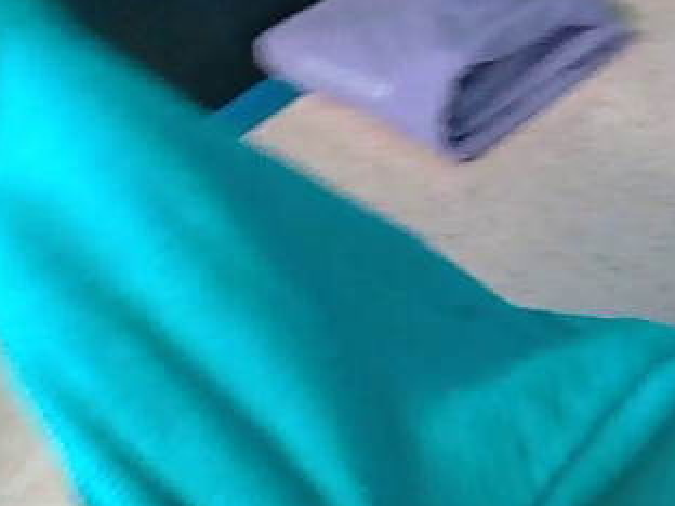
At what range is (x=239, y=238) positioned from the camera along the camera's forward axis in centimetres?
7.9

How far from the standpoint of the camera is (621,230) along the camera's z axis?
1.401ft

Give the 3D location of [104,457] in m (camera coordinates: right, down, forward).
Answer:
(-0.018, 0.016, 0.065)

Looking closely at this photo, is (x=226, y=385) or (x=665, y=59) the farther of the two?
(x=665, y=59)

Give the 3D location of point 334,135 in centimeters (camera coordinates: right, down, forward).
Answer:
(-0.2, -8.2, 60.4)

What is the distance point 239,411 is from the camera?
0.221 feet

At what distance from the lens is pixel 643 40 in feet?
1.77

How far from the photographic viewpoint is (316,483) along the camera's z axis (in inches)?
2.57

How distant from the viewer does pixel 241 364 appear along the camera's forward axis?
0.07 m

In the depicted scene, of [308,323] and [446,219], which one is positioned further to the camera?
[446,219]

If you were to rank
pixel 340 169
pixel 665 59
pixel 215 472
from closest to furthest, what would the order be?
pixel 215 472
pixel 665 59
pixel 340 169

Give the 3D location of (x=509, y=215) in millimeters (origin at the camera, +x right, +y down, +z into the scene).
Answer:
(96, -21, 469)

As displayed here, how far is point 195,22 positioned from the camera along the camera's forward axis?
0.69 m

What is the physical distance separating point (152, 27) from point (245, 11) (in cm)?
7.8

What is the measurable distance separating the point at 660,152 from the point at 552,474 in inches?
16.59

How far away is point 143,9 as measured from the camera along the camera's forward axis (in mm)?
664

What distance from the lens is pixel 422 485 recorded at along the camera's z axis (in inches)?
2.75

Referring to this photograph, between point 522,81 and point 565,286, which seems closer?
point 565,286

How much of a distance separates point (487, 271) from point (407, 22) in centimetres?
21.5

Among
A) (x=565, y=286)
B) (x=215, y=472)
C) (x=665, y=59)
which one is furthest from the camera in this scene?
(x=665, y=59)

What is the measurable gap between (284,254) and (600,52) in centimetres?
50.4
